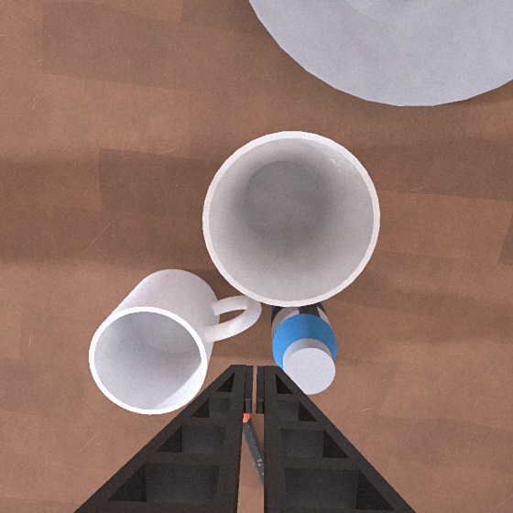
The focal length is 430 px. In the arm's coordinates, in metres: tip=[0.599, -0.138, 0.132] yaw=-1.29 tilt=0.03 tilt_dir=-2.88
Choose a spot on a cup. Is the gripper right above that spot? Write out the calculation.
Cup: pixel (290, 219)
Going straight down, the gripper lands at: (258, 272)
Error right in the image ≈ 0.023 m
Error up in the image ≈ 0.019 m
Image right, in the arm's axes = (cos(yaw), sin(yaw)) = (cos(-1.29), sin(-1.29)) = (0.277, -0.961)
Image up, in the arm's axes = (-sin(yaw), cos(yaw)) = (0.961, 0.277)
Move = error right × image right + error up × image up = 0.023 × (0.277, -0.961) + 0.019 × (0.961, 0.277) = (0.025, -0.017) m
Goal = tip + move = (0.599, -0.138) + (0.025, -0.017) = (0.624, -0.155) m
Length of the move = √(0.025² + (-0.017)²) = 0.030 m
Lined up (within 0.02 m)? 0.030 ≥ 0.02, so no
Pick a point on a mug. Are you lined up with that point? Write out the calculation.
Mug: pixel (159, 346)
Going straight down, the gripper lands at: (258, 272)
Error right in the image ≈ -0.077 m
Error up in the image ≈ -0.088 m
Image right, in the arm's axes = (cos(yaw), sin(yaw)) = (cos(-1.29), sin(-1.29)) = (0.277, -0.961)
Image up, in the arm's axes = (-sin(yaw), cos(yaw)) = (0.961, 0.277)
Move = error right × image right + error up × image up = -0.077 × (0.277, -0.961) + (-0.088) × (0.961, 0.277) = (-0.106, 0.050) m
Goal = tip + move = (0.599, -0.138) + (-0.106, 0.050) = (0.493, -0.088) m
Length of the move = √((-0.106)² + 0.050²) = 0.117 m
Lined up (within 0.02 m)? 0.117 ≥ 0.02, so no
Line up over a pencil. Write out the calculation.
Pencil: pixel (254, 446)
Going straight down, the gripper lands at: (258, 272)
Error right in the image ≈ 0.002 m
Error up in the image ≈ -0.173 m
Image right, in the arm's axes = (cos(yaw), sin(yaw)) = (cos(-1.29), sin(-1.29)) = (0.277, -0.961)
Image up, in the arm's axes = (-sin(yaw), cos(yaw)) = (0.961, 0.277)
Move = error right × image right + error up × image up = 0.002 × (0.277, -0.961) + (-0.173) × (0.961, 0.277) = (-0.166, -0.050) m
Goal = tip + move = (0.599, -0.138) + (-0.166, -0.050) = (0.433, -0.188) m
Length of the move = √((-0.166)² + (-0.050)²) = 0.173 m
Lined up to begin with (within 0.02 m)? 0.173 ≥ 0.02, so no
